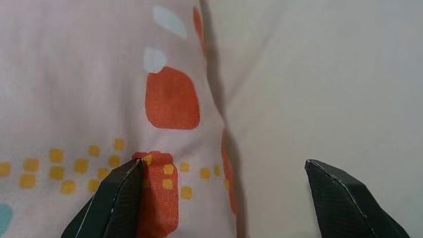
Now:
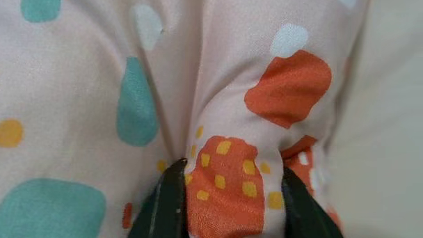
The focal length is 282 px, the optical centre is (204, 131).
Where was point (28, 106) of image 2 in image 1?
out of view
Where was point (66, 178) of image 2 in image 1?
out of view
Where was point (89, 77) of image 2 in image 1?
out of view
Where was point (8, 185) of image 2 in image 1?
out of view
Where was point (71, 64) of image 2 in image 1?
out of view
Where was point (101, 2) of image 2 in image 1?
out of view
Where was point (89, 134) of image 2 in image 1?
out of view
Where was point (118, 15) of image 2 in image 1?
out of view
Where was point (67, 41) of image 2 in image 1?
out of view
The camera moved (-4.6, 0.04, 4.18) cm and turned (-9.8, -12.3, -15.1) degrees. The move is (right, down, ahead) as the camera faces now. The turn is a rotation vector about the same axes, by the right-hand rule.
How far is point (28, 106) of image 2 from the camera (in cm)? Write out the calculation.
Match in image 1: out of view, so can't triangulate
Depth ≈ 7.4 cm
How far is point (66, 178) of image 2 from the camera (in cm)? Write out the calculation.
Match in image 1: out of view, so can't triangulate
Depth ≈ 7.5 cm
